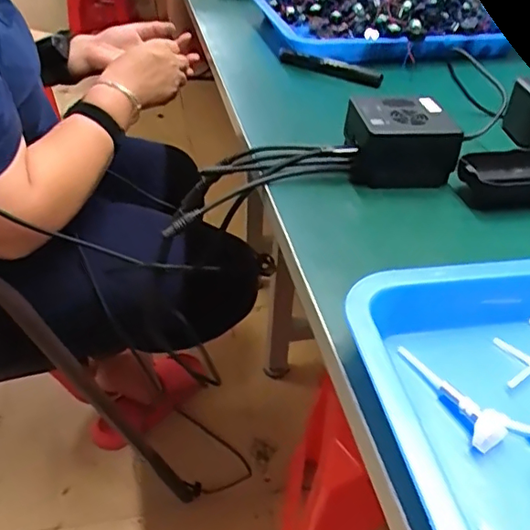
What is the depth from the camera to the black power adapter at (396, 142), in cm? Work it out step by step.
Opposite edges: (344, 140), (463, 140)
Real size across the line of sight ≈ 9.8 cm
Apparent size = 463 - 344 = 119 px
Focal length ≈ 560 px
Depth = focal length * real size / apparent size = 560 * 9.8 / 119 = 46.1 cm
